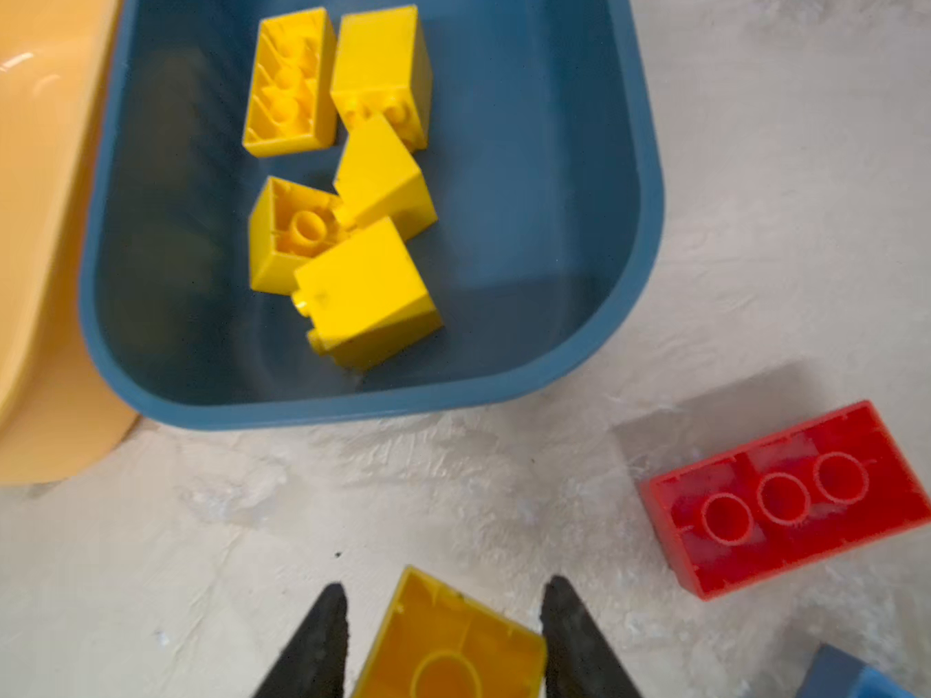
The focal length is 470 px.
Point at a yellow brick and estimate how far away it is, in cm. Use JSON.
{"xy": [362, 293], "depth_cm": 15.3}
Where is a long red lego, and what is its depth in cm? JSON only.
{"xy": [815, 490], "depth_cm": 12.8}
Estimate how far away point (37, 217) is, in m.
0.232
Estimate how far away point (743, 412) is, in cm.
15.6
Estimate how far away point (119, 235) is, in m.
0.144
